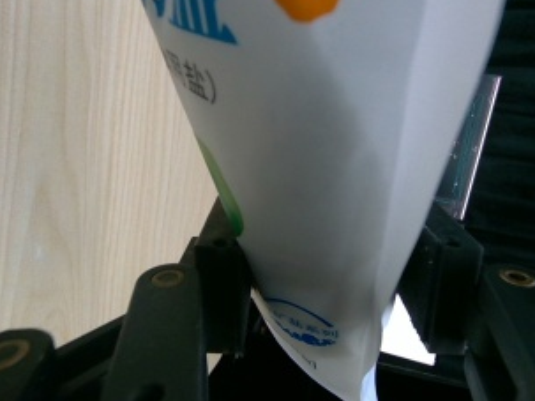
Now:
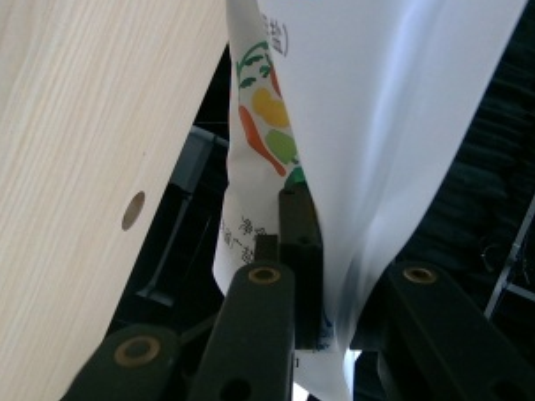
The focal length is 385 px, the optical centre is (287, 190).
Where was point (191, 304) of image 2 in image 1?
hidden
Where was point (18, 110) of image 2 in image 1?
[98, 140]
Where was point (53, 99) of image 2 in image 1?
[126, 121]
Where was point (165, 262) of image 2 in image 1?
hidden
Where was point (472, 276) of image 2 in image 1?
out of view
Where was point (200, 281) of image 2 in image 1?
hidden
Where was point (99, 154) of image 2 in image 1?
[182, 160]
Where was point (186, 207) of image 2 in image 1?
hidden
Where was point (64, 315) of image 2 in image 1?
hidden
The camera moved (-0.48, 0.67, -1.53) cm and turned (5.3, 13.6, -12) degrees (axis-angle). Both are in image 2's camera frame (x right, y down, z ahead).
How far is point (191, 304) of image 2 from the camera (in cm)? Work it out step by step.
Same point in image 1: hidden, so can't triangulate
Depth ≈ 122.2 cm
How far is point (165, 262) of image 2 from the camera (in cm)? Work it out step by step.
Same point in image 1: hidden, so can't triangulate
Depth ≈ 153.3 cm
